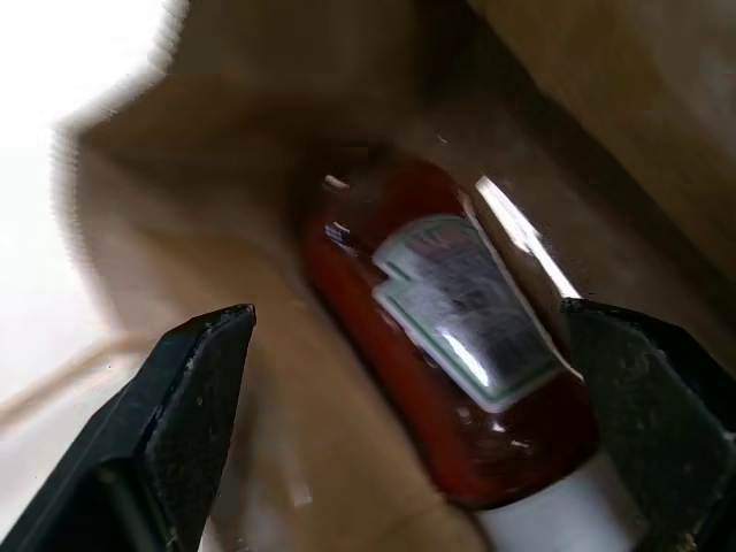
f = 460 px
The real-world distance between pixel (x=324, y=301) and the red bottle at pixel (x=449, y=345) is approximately 3.9 centimetres.
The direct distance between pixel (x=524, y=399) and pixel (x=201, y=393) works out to 7.2 centimetres.
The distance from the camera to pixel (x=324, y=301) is 13.0 centimetres.
